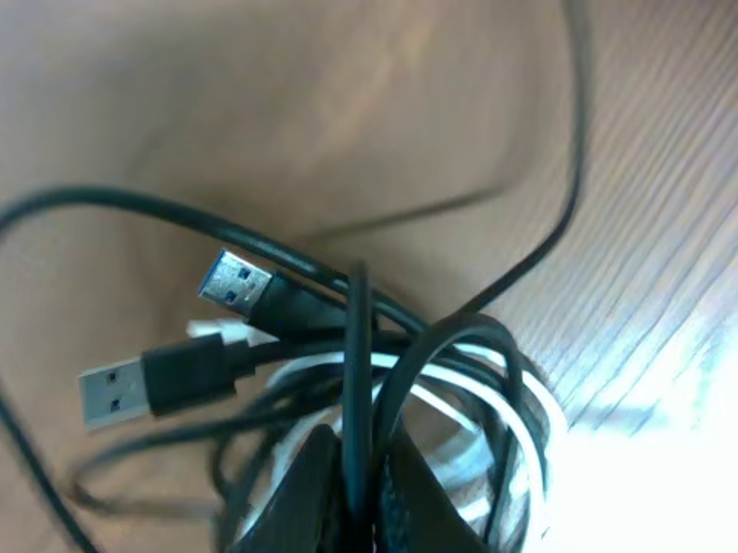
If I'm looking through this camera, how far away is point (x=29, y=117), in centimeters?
Looks like 28.9 centimeters.
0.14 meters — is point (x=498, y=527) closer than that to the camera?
No.
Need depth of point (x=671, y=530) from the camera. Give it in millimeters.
Approximately 218 millimeters.
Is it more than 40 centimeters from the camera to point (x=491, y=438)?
No.
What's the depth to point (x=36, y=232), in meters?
I'd say 0.283 meters.
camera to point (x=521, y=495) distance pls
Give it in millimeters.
Estimated at 222 millimeters.
